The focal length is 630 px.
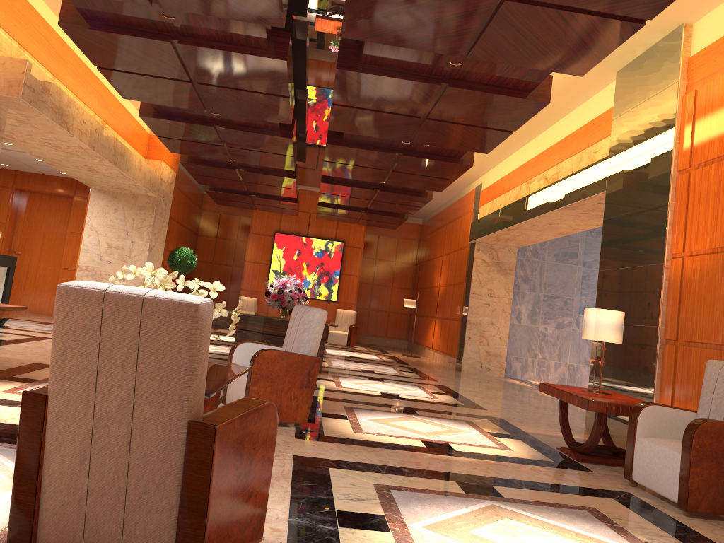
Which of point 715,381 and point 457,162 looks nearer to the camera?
point 715,381

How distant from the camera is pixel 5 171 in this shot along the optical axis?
45.1 feet

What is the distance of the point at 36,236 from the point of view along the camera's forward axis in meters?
14.0

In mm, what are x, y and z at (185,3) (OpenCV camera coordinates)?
(-1440, -1986, 5114)

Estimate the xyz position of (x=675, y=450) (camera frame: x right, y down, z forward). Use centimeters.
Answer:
(201, 131, 403)

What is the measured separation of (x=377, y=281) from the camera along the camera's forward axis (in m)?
19.9

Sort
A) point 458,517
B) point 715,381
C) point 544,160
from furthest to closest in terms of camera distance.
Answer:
point 544,160
point 715,381
point 458,517

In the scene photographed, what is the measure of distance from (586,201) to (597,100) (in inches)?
53.1

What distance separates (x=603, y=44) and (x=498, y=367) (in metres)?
9.13

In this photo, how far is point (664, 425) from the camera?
4444 mm

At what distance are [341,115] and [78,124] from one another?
354 cm

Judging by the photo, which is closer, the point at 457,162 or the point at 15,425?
the point at 15,425

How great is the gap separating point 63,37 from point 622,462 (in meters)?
8.17

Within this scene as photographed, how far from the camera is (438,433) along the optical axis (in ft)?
18.3

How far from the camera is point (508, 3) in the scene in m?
4.46

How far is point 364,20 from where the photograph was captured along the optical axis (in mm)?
5020

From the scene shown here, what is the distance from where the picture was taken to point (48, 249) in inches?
552

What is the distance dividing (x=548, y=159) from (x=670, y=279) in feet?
13.3

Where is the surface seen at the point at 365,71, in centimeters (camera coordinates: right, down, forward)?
(4, -171, 613)

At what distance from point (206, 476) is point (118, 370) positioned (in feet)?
1.48

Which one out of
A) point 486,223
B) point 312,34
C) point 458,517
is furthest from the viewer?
point 486,223

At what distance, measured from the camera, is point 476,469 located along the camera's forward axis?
14.3 feet

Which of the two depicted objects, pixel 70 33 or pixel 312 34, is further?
pixel 312 34
